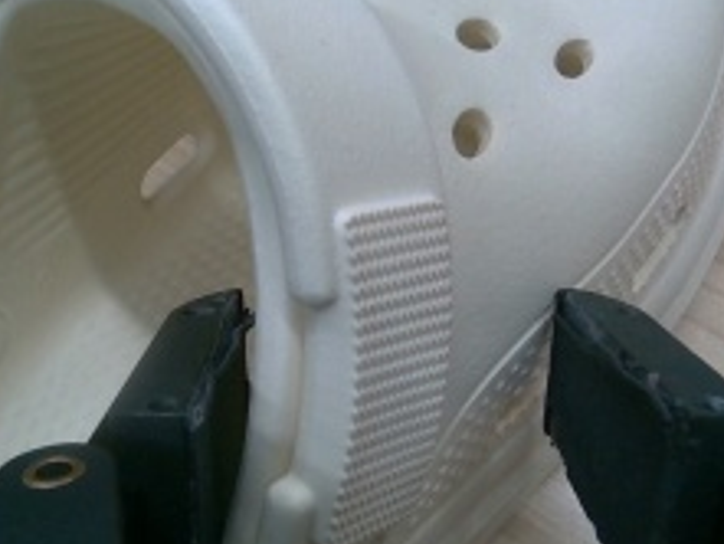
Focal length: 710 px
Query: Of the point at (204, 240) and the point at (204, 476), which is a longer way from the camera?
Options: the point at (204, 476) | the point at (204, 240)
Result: the point at (204, 240)
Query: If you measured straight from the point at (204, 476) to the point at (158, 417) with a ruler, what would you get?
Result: 0.8 centimeters
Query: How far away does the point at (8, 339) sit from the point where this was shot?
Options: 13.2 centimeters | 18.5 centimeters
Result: 13.2 centimeters
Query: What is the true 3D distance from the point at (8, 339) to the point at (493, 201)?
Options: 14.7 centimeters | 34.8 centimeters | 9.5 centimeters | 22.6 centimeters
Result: 9.5 centimeters
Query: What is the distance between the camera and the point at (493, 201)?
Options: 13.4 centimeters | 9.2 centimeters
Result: 9.2 centimeters
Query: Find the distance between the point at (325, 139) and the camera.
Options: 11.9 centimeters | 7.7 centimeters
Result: 7.7 centimeters
